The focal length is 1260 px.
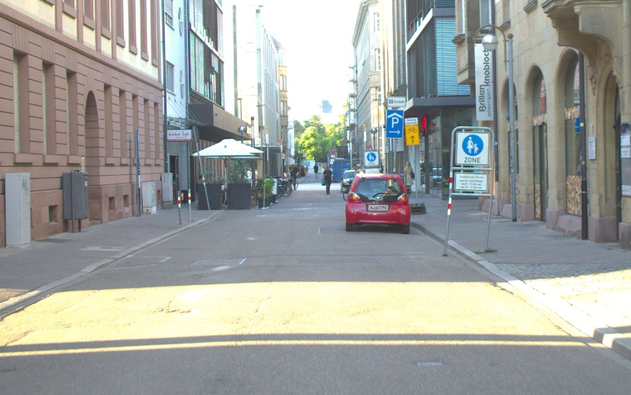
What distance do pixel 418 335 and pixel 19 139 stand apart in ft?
50.7

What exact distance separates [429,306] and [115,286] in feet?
17.2

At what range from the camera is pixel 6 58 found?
24.7 metres

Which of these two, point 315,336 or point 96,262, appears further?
point 96,262

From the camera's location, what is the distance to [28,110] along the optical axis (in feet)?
88.8

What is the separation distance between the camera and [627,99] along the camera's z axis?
22234 mm

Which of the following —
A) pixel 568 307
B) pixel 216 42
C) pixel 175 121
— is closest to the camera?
pixel 568 307

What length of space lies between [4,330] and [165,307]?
2076 mm

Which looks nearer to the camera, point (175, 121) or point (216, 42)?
point (175, 121)

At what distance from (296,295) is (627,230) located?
8941 mm

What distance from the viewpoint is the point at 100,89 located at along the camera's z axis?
34401mm

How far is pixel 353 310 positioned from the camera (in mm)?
14048

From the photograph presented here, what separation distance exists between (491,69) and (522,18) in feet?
6.84

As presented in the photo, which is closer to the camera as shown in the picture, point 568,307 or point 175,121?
point 568,307

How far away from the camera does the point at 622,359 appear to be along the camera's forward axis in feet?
34.9

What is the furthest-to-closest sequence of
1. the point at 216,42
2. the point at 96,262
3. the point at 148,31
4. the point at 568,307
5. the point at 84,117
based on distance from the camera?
the point at 216,42 → the point at 148,31 → the point at 84,117 → the point at 96,262 → the point at 568,307

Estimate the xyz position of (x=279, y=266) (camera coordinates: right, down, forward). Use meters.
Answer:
(-0.58, 1.11, 20.29)

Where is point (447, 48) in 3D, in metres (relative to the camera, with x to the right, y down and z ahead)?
(5.38, -6.03, 51.05)

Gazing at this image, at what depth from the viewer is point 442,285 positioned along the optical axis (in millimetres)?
16886

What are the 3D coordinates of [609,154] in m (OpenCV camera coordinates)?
(5.26, -0.77, 22.46)

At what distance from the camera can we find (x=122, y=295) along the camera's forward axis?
1644 cm

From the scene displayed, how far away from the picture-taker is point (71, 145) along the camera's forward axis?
30359 mm

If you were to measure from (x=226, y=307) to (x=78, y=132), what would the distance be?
1771 centimetres
